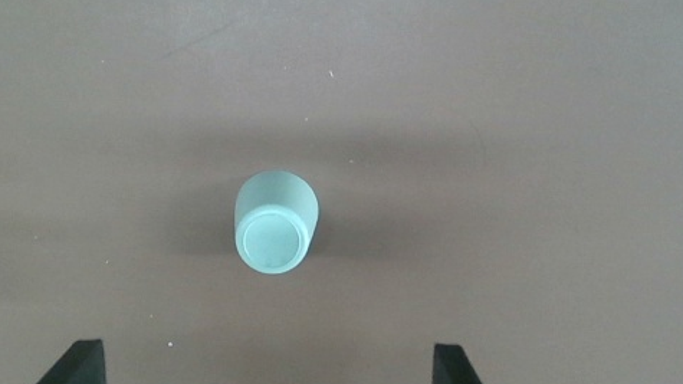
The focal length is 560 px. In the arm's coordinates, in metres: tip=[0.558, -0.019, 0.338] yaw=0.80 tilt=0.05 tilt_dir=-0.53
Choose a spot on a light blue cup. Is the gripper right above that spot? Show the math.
Light blue cup: at (276, 209)
Spot straight below the gripper: (291, 159)
Error right in the picture: about -0.010 m
Error up in the picture: about -0.024 m
Picture right, in the arm's axes = (cos(yaw), sin(yaw)) = (cos(0.80), sin(0.80)) = (0.697, 0.717)
Picture up, in the arm's axes = (-sin(yaw), cos(yaw)) = (-0.717, 0.697)
Move = error right * picture right + error up * picture up = -0.010 * (0.697, 0.717) + (-0.024) * (-0.717, 0.697) = (0.010, -0.024) m
New position = tip + move = (0.558, -0.019) + (0.010, -0.024) = (0.568, -0.043) m
Length of the move = sqrt(0.010^2 + (-0.024)^2) = 0.026 m
Lined up (within 0.02 m)? 0.026 >= 0.02, so no
